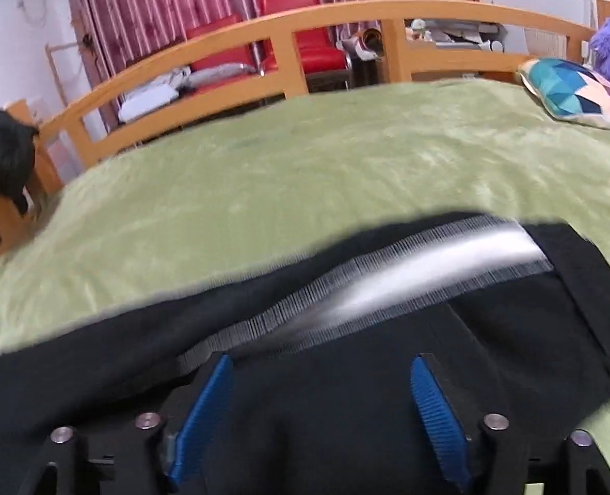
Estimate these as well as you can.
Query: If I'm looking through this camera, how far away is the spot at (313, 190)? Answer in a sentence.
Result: From where the picture was taken, the spot at (313, 190) is about 415 millimetres away.
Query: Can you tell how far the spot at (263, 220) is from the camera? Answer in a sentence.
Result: The spot at (263, 220) is at a depth of 387 millimetres.
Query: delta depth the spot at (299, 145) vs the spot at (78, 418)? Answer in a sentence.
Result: Measured from the camera, the spot at (299, 145) sits behind the spot at (78, 418) by 338 millimetres.
